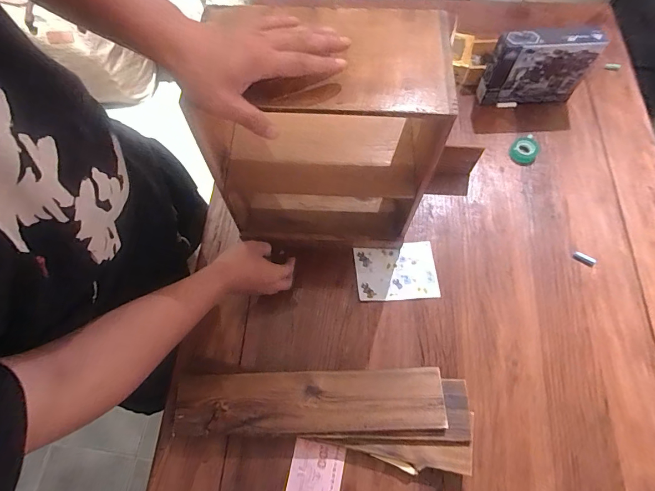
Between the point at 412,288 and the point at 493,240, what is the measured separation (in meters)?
0.185

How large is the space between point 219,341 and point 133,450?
95.5 cm

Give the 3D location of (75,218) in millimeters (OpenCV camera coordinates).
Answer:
(-217, -23, 323)

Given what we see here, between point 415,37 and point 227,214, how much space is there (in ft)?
1.515

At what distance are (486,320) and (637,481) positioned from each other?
29.4 cm

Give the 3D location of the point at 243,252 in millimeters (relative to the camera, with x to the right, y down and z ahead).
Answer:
(-128, 11, 575)

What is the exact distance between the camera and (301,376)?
0.575 metres

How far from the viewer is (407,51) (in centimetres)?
44.1

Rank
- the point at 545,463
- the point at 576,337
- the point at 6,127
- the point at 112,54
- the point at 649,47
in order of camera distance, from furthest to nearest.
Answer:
the point at 112,54 > the point at 649,47 > the point at 576,337 > the point at 545,463 > the point at 6,127

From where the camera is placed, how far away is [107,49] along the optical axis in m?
1.650

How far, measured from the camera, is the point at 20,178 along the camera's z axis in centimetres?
26.3

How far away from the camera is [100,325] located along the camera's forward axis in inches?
16.10

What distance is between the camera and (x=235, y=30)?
0.381 m

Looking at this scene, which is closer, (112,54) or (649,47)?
(649,47)

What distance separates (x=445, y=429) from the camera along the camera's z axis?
1.788ft

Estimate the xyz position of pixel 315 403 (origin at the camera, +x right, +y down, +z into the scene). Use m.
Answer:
(-0.017, 0.233, 0.555)

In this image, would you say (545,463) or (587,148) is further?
(587,148)

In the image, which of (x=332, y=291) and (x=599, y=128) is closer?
(x=332, y=291)

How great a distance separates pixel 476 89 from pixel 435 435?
0.705 metres

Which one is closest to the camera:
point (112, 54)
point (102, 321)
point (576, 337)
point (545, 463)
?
point (102, 321)

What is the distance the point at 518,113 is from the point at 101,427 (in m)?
1.571

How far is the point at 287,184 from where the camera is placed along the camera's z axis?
0.564 meters

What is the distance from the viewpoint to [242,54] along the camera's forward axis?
36.1 centimetres
